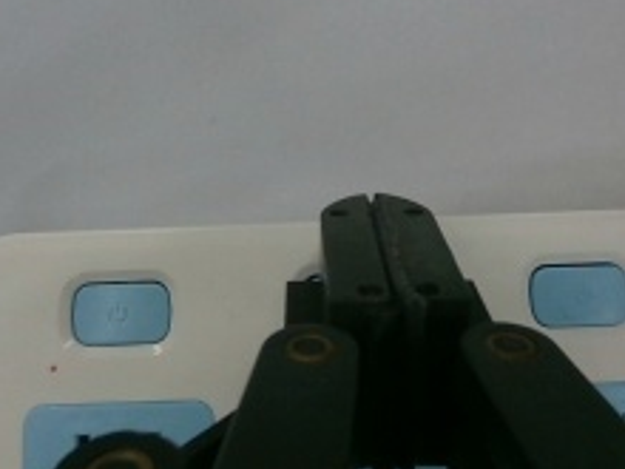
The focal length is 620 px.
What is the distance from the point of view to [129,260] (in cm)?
11.5

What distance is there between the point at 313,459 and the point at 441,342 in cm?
2.8

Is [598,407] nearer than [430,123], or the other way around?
[598,407]

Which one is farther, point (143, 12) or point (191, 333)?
point (143, 12)

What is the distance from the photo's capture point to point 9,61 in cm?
15.1

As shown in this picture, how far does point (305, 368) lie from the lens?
0.069 metres

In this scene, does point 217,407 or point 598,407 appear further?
point 217,407

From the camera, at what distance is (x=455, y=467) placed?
0.253 feet

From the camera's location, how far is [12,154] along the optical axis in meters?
0.148

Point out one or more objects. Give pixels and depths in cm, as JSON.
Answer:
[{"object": "blue buttons", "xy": [120, 311], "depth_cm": 11.4}]

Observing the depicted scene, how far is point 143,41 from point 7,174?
0.046m

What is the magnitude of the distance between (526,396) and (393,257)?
1.12 inches

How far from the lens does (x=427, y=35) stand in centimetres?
15.1

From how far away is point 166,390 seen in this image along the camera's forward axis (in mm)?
112

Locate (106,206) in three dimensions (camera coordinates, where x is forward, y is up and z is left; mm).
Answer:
(147, 7, 49)

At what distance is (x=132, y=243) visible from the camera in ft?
0.380

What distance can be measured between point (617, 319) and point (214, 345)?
7.4 centimetres

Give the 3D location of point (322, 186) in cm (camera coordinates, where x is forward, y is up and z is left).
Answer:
(14.7, 1.2, -0.2)
